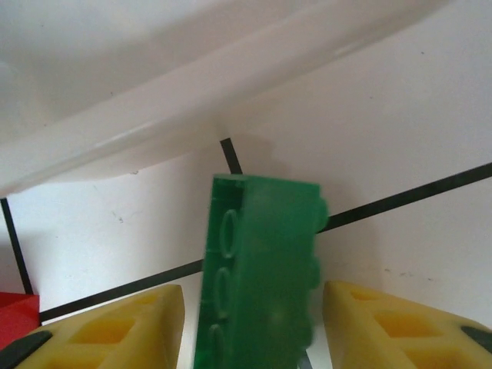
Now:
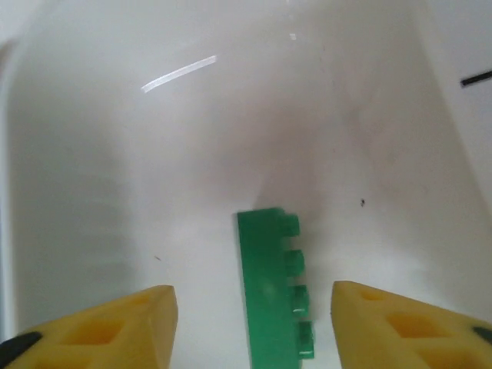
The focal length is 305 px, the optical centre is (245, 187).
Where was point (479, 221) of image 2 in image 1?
out of view
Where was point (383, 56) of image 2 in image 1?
out of view
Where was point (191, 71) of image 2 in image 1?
out of view
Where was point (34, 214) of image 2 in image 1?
out of view
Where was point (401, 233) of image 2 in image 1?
out of view
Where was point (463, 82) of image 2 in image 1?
out of view
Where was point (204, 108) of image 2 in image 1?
out of view
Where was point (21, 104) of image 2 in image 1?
out of view
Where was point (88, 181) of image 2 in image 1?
out of view
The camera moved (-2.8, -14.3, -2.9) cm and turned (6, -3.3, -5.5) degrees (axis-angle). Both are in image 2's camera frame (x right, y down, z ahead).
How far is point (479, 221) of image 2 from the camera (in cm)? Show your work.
Match in image 1: out of view, so can't triangulate
Depth by eye: about 13.3 cm
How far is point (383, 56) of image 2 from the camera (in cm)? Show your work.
Match in image 1: out of view, so can't triangulate
Depth by eye: about 15.3 cm
